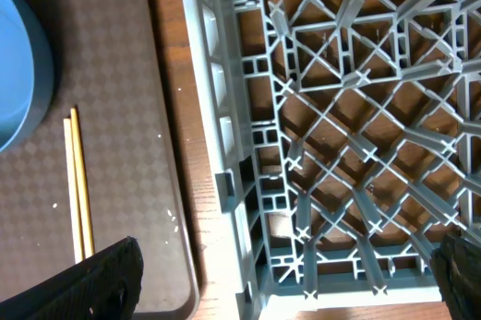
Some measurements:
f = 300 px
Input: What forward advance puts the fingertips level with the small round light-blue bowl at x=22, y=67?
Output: 241 mm along the approach axis.
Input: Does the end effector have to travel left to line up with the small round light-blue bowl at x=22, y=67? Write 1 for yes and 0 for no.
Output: 1
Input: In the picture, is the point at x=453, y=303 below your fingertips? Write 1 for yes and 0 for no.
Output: 1.
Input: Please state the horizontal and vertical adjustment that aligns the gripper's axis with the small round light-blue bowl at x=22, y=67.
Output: Move 271 mm left and 24 mm up.
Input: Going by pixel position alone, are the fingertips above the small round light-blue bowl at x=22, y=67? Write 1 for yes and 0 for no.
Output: 0.
